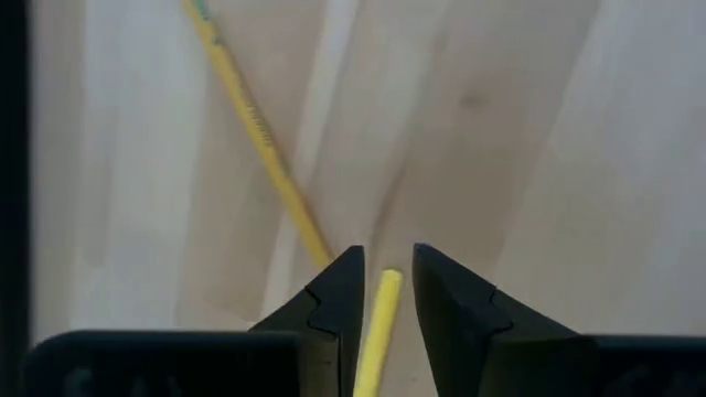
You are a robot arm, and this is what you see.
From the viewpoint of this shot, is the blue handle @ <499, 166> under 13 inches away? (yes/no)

I can't answer that: there isn't a blue handle in the photo.

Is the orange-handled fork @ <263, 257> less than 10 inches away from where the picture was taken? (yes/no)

I'd need a view that shows the orange-handled fork, and this one doesn't.

